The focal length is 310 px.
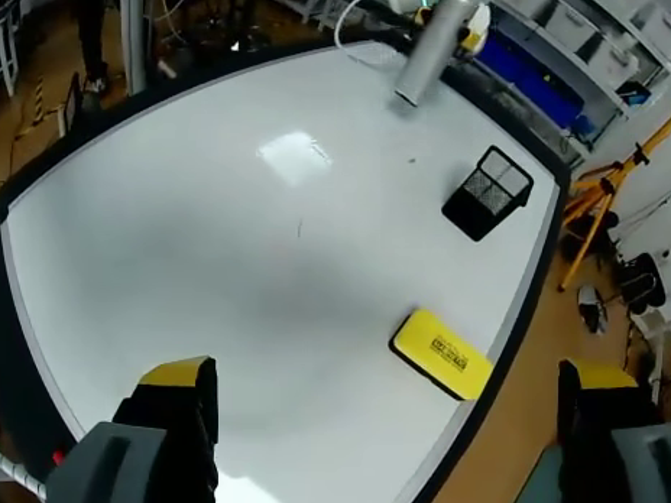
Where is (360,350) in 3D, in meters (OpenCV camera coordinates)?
(0.023, 0.098, 0.289)

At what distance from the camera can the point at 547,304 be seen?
1.383 m

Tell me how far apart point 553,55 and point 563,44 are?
50.1 centimetres

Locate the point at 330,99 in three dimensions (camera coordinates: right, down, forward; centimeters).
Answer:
(-1.6, -25.5, 46.9)

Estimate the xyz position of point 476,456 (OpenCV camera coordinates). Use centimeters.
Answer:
(52.1, 84.8, 93.4)

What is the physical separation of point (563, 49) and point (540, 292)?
5.502 feet

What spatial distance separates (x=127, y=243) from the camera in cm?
27.9

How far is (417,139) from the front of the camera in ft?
1.544

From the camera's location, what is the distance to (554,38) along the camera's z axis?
42.14 inches

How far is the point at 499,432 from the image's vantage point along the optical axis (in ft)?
3.262

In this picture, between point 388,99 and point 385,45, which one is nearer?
point 388,99

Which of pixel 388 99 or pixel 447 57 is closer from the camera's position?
pixel 447 57

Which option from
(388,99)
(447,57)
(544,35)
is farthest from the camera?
(544,35)

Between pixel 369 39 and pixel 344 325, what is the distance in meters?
0.702

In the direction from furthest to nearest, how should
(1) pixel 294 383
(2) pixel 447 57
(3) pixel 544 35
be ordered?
(3) pixel 544 35
(2) pixel 447 57
(1) pixel 294 383

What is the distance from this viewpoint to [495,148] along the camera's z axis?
347 millimetres

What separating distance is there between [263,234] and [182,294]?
0.357 ft

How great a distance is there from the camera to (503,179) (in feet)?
1.178

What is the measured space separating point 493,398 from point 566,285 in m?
1.635

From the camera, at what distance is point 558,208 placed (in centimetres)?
49.9

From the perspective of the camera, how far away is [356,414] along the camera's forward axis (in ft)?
0.844

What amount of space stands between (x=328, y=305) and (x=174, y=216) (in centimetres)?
19.9

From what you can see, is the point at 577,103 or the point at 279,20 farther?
the point at 279,20
